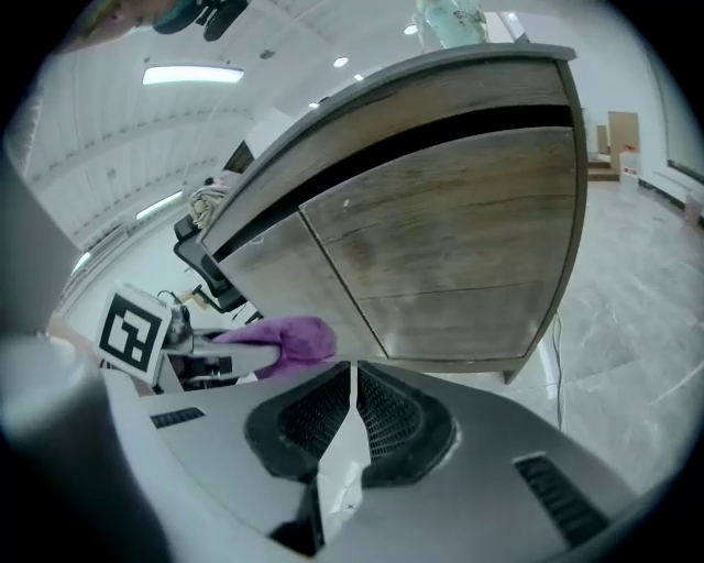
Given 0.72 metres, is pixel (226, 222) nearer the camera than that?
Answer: yep
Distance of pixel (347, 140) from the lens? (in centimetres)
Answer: 15.0 centimetres
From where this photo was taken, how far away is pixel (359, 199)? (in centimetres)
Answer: 19.9 centimetres
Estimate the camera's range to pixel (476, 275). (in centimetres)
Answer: 21.1 centimetres
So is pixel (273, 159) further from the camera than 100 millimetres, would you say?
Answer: yep
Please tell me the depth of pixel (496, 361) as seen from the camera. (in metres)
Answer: 0.320 metres
